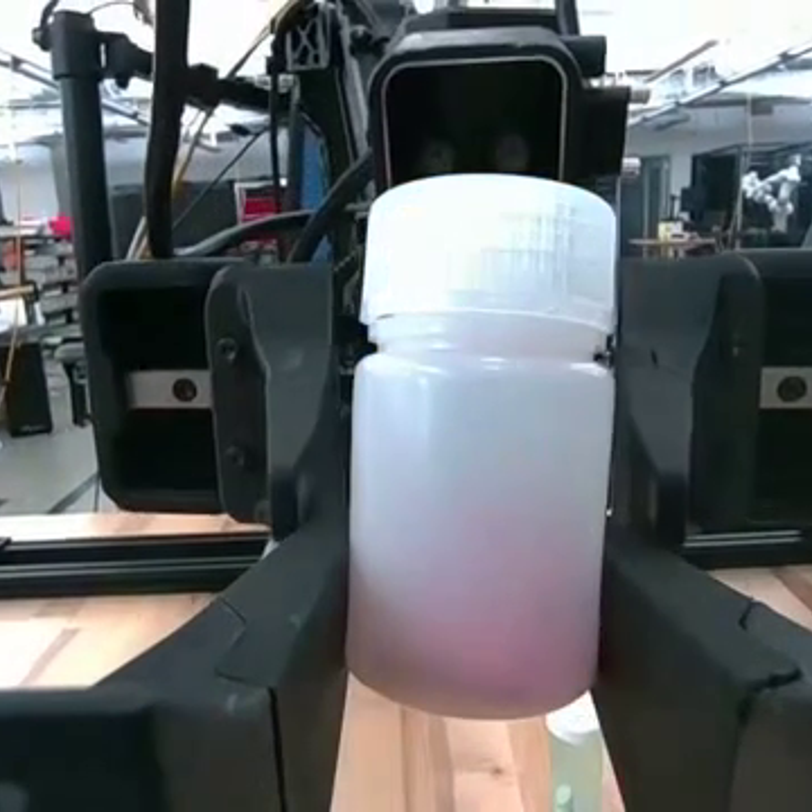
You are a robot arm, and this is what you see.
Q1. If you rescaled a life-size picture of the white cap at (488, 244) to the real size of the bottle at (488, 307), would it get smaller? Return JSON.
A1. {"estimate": "no"}

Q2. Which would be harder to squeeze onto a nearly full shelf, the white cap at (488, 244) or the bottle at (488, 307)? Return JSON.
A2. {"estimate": "the bottle"}

